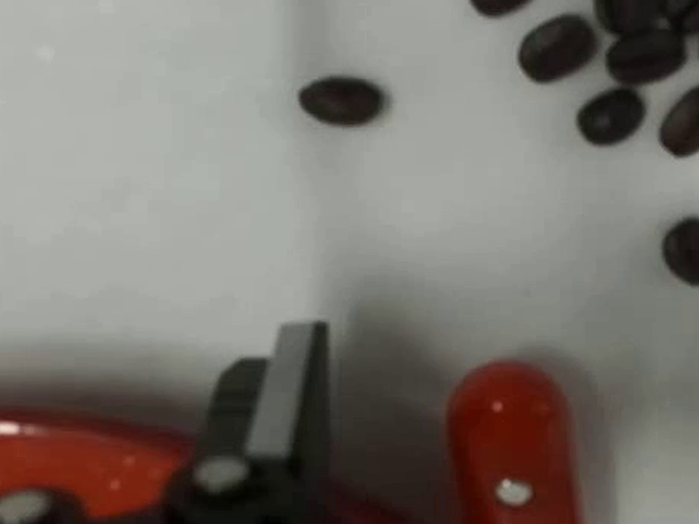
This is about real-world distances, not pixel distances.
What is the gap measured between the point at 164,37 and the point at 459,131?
43 millimetres

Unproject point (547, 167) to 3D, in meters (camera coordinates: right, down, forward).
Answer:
(0.029, -0.014, 0.159)

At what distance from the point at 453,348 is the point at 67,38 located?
72mm

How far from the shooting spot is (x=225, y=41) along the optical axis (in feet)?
0.514

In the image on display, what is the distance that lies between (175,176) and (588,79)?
6.1cm

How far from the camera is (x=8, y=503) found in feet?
0.361

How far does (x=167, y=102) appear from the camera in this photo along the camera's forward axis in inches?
6.29

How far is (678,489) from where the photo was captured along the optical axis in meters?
0.172

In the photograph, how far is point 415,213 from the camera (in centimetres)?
16.2

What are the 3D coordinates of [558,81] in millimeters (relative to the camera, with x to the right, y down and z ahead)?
(30, -26, 156)

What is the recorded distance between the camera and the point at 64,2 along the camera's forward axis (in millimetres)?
156

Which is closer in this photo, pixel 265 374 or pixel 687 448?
pixel 265 374

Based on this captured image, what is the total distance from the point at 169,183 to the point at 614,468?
8.1 centimetres

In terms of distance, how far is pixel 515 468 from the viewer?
0.164 metres

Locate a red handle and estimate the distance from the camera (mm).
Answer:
(515,459), 164 mm

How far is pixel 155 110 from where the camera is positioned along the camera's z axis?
16.0cm
